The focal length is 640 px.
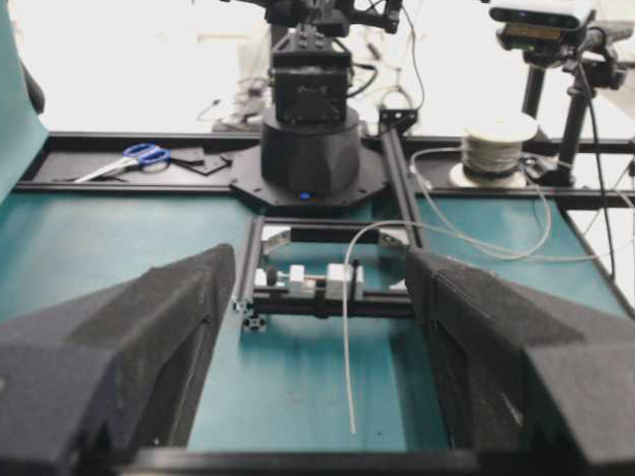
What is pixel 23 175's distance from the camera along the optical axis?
850 millimetres

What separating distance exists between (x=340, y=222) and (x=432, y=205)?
0.14m

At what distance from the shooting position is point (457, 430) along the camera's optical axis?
131mm

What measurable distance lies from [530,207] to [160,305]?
758mm

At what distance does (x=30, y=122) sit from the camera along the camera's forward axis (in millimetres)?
870

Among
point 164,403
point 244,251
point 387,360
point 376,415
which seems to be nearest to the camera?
point 164,403

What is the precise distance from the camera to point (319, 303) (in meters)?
0.57

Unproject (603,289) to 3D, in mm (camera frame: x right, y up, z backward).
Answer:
(291, -52, -661)

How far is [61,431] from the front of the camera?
87mm

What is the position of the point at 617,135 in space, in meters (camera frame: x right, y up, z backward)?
(0.477, 0.164, -1.029)

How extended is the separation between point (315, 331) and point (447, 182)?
1.161 feet

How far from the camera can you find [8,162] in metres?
0.80

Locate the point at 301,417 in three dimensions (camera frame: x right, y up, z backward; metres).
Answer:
(-0.013, -0.140, -0.503)

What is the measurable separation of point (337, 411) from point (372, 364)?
63mm

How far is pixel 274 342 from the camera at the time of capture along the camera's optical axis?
0.58 metres

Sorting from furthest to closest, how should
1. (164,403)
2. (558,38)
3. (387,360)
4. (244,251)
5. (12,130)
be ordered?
(12,130) → (558,38) → (244,251) → (387,360) → (164,403)

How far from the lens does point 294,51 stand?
2.413ft

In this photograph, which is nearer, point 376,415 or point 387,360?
point 376,415

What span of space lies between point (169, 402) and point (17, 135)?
806 millimetres

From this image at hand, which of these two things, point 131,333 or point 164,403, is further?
point 164,403

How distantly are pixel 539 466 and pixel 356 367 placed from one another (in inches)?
18.36

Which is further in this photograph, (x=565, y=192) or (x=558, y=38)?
(x=565, y=192)

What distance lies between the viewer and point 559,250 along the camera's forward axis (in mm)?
723
